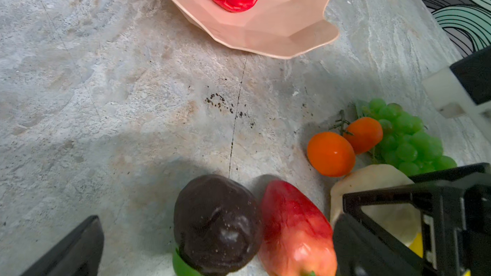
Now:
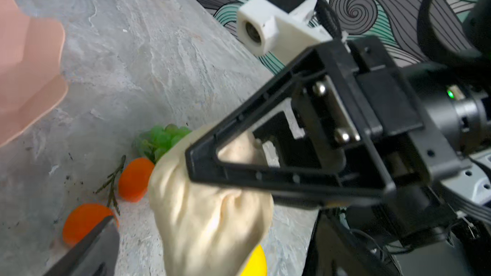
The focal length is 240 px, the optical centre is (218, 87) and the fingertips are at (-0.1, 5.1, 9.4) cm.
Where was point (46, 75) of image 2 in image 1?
[313, 18]
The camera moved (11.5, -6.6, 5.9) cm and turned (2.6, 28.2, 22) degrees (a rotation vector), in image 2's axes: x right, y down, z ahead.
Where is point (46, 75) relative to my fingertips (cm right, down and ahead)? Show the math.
In image 1: (313, 18)
Lens distortion: small
With the camera's turn undone = (313, 18) rotated by (-2.6, -28.2, -22) degrees = (164, 25)
Parallax in x = 164 - 46 = 118 px
Pixels from centre = 164 - 218 = -54 px
Depth = (focal length · move right - pixels from centre · move ahead) / parallax = (240 · 11.5 - (-54) · 5.9) / 118 = (2760 - (-318.6)) / 118 = 3078.6 / 118 = 26.1 cm
Right of the camera = (x - centre x) · depth / focal length = (46 - 218) · 26.1 / 240 = -18.7 cm
Down from the camera = (y - centre y) · depth / focal length = (75 - 87) · 26.1 / 240 = -1.3 cm
Offset = (right, down, depth) - fingertips = (-18.7, -1.3, 26.1) - (-0.1, 5.1, 9.4) = (-18.6, -6.4, 16.7) cm
Is that point where the fingertips would close? no
